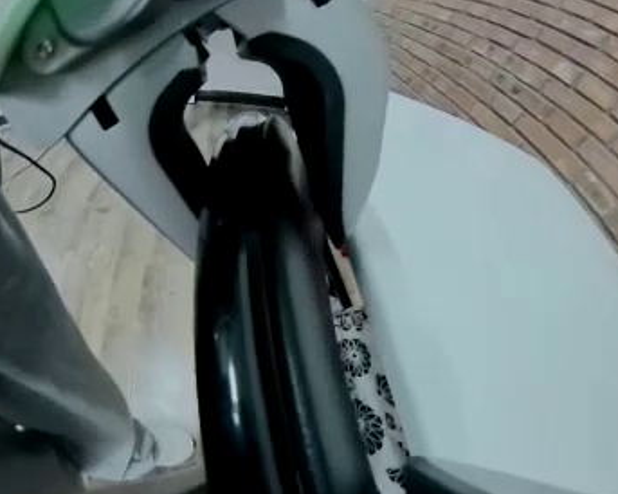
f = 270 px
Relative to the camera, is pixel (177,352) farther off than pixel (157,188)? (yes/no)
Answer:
yes
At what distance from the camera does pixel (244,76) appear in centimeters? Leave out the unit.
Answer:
203.8
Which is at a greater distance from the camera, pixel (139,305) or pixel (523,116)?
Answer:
pixel (139,305)
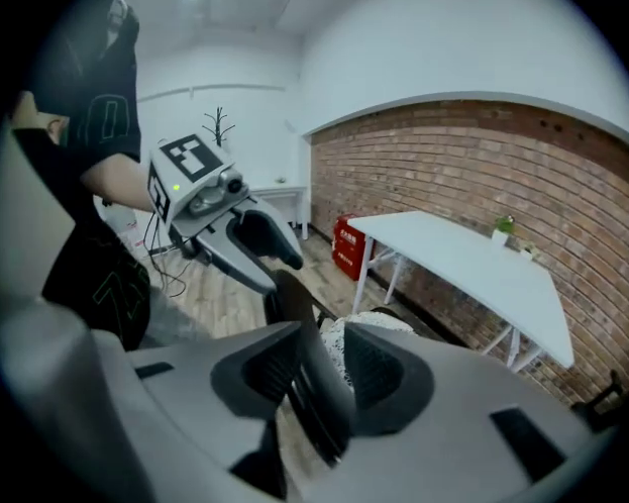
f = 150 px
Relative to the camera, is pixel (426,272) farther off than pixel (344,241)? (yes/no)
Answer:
no
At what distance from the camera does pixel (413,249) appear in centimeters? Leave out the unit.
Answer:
39.9
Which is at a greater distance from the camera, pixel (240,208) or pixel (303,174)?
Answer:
pixel (303,174)
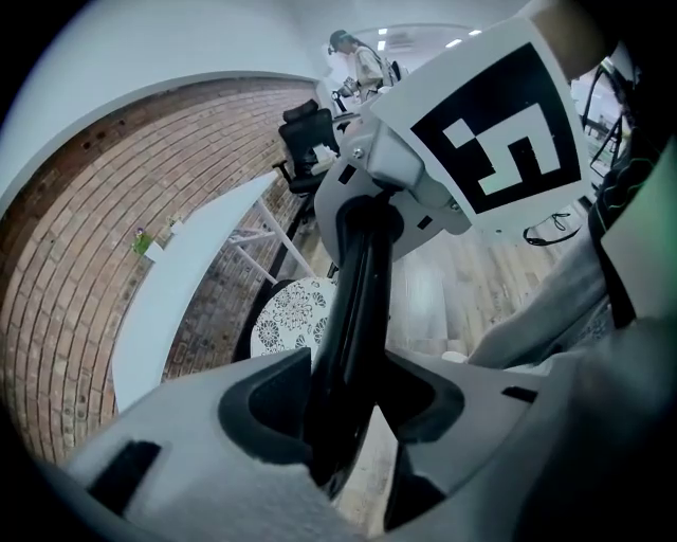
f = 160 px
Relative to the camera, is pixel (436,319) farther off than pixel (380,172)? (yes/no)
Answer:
yes
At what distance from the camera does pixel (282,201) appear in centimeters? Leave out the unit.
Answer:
135.5
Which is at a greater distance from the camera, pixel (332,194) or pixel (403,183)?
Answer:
pixel (332,194)
